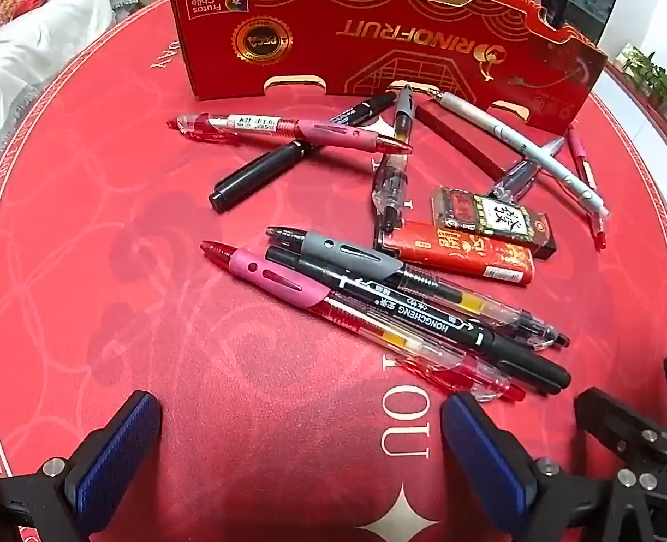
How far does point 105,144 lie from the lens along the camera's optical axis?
0.165 meters

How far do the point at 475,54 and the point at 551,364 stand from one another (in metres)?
0.178

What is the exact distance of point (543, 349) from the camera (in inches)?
4.89

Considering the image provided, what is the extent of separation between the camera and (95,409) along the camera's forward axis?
9.5 cm

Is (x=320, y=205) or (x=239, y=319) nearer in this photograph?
(x=239, y=319)

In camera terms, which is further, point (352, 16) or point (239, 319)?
point (352, 16)

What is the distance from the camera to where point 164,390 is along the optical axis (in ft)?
0.339

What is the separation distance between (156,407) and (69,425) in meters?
0.044

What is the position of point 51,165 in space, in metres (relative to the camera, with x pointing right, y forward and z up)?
(-0.184, 0.157, 0.077)

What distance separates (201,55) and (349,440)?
212mm

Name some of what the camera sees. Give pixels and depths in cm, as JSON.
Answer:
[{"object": "red mat", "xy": [101, 309], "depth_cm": 11.5}]

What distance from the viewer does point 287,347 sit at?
116 mm

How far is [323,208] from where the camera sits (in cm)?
14.8

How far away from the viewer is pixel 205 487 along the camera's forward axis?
0.089 meters

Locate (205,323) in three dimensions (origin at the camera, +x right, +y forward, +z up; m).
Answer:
(-0.047, 0.117, -0.019)

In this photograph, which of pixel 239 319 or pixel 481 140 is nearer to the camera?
pixel 239 319

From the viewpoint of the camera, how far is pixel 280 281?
0.386 feet

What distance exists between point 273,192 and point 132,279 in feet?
0.243
